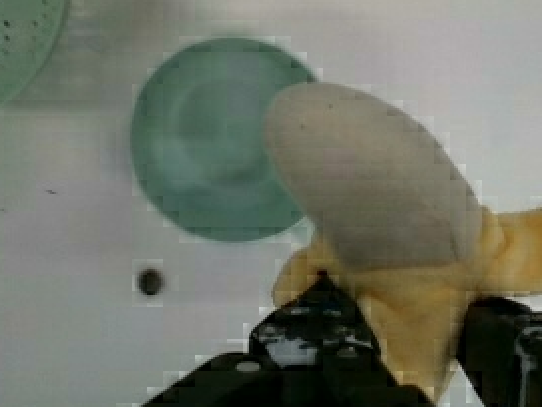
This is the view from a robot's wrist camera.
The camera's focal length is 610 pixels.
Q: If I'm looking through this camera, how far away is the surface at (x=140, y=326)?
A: Close to 16.9 in.
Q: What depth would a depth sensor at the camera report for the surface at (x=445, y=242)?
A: Its depth is about 6.8 in.
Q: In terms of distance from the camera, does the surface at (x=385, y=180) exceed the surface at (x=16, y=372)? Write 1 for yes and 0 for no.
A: 0
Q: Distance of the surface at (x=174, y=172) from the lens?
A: Depth: 16.6 in.
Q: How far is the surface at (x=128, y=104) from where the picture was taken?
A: Estimated at 17.5 in.
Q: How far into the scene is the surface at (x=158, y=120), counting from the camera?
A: 16.6 in or so.
